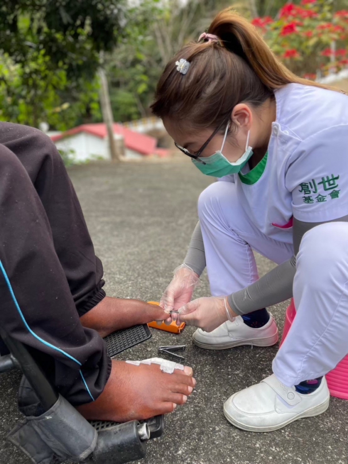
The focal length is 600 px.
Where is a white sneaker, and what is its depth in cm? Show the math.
Location: (274, 405)
Endpoints: (223, 412), (329, 398)
Size in the image = sqrt((329 - 223)^2 + (412 - 398)^2) = 107 px
True size: about 23.3 cm
Depth = focal length * true size / size in the image = 600 * 23.3 / 107 = 130.7 cm
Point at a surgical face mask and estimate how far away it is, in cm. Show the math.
Location: (222, 162)
Endpoints: (200, 170), (252, 149)
Size in the image = sqrt((252 - 200)^2 + (170 - 149)^2) = 56 px
True size: about 13.0 cm
Depth = focal length * true size / size in the image = 600 * 13.0 / 56 = 139.3 cm
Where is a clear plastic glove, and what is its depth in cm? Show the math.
Location: (206, 312)
Endpoints: (178, 315), (232, 311)
Size in the image = sqrt((232 - 178)^2 + (315 - 311)^2) = 54 px
True size: about 13.0 cm
Depth = focal length * true size / size in the image = 600 * 13.0 / 54 = 144.4 cm
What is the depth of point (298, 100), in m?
1.293
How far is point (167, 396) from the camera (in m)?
1.277
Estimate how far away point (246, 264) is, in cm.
156.1
